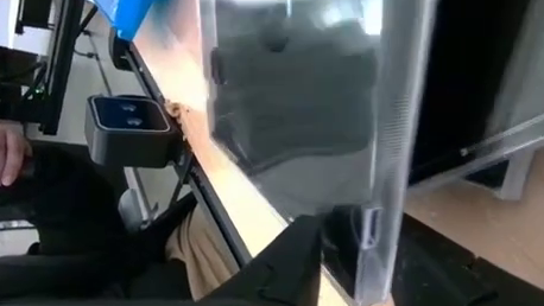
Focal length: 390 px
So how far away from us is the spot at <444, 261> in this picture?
6.9 cm.
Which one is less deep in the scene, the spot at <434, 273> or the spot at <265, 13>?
The spot at <434, 273>.
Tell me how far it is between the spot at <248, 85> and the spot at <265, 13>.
2.5 cm.
